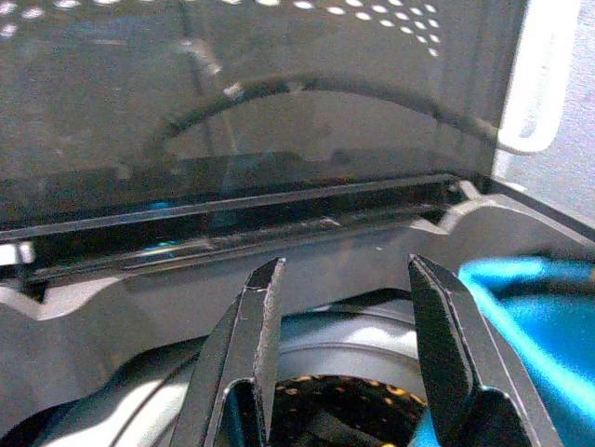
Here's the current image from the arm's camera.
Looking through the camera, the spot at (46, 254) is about 22 cm away.
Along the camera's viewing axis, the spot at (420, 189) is 32 cm out.
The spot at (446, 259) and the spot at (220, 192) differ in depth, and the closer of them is the spot at (220, 192).
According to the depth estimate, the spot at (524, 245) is 30 cm from the camera.
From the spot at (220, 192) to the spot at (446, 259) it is 20 cm.
